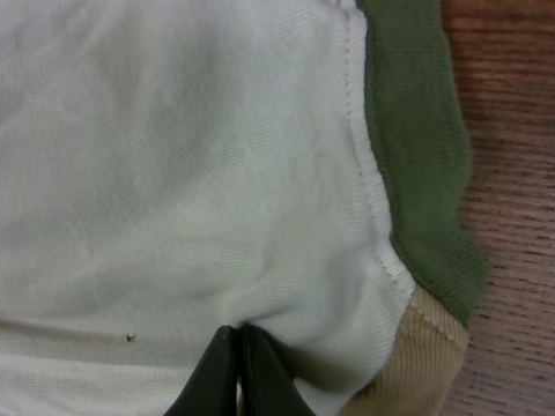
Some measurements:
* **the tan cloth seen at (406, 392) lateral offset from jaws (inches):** right 1.5
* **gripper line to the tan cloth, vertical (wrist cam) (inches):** down 0.2
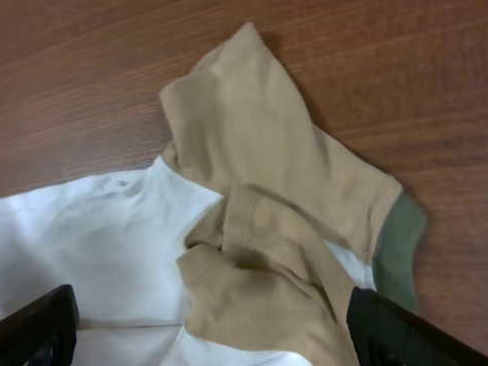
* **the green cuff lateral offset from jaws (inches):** right 3.3
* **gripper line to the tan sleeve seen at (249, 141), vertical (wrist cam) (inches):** up 0.5
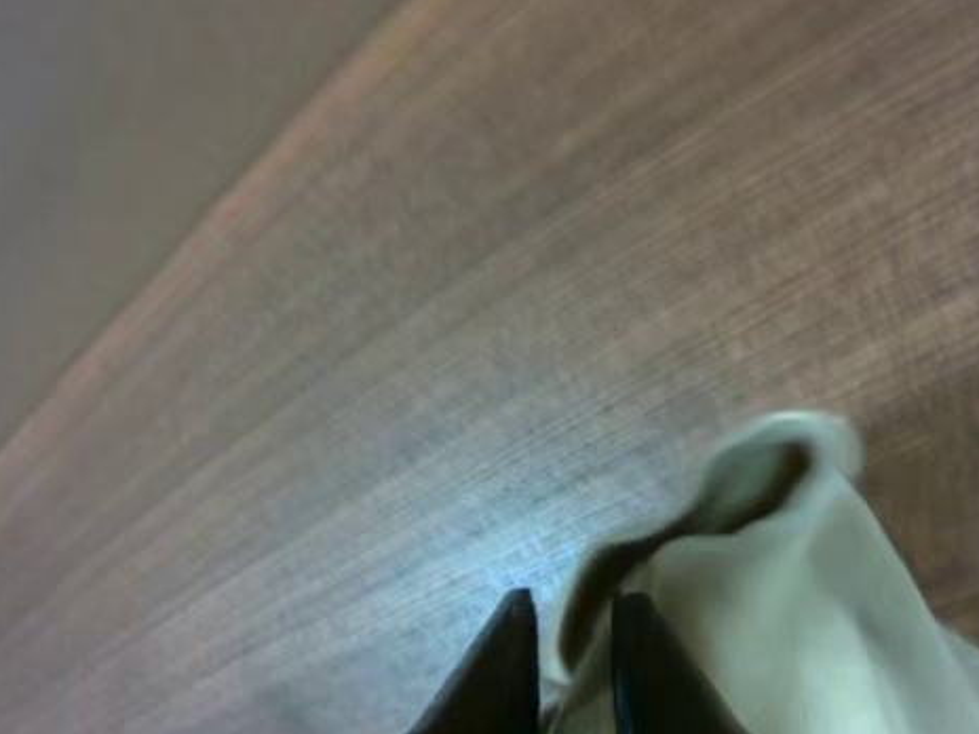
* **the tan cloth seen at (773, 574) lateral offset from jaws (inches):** right 1.3
